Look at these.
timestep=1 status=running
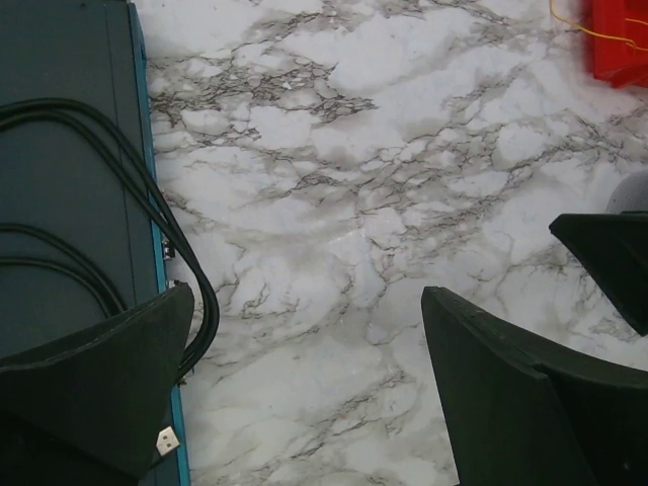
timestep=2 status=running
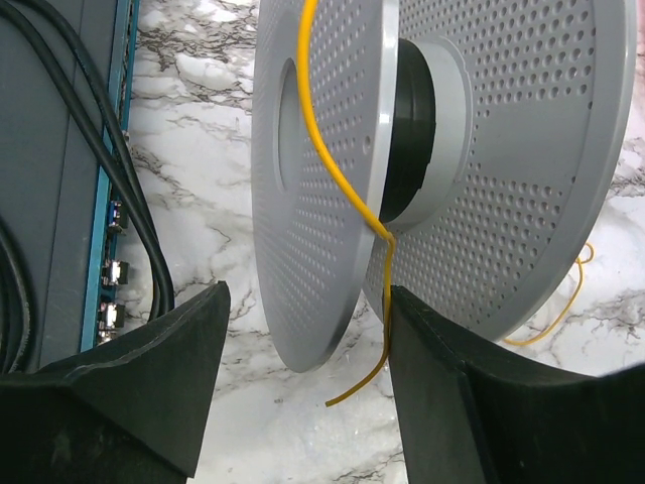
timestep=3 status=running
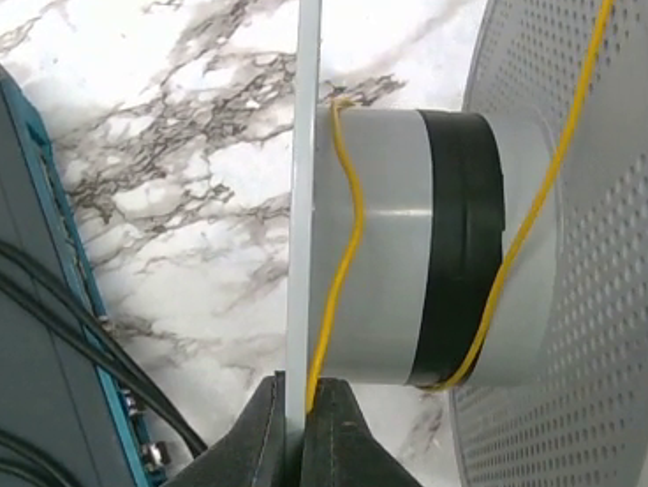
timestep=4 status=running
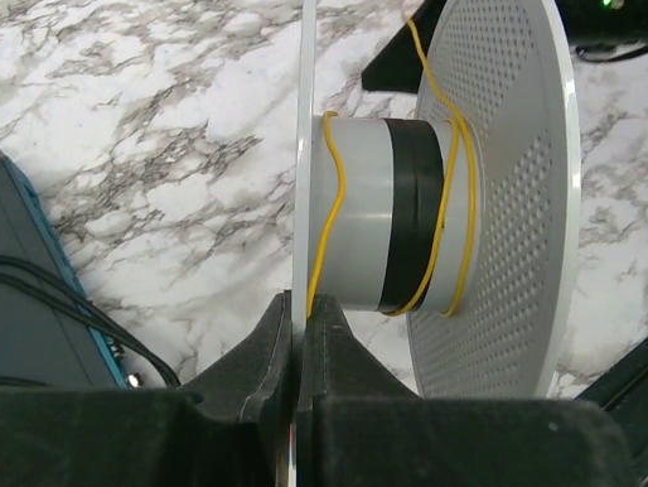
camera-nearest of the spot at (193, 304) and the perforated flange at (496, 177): the perforated flange at (496, 177)
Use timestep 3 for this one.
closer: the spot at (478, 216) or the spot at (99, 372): the spot at (478, 216)
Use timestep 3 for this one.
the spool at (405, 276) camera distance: 0.172 meters
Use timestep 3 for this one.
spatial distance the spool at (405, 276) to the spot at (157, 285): 0.251 meters
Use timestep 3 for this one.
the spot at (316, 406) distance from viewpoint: 0.119 meters
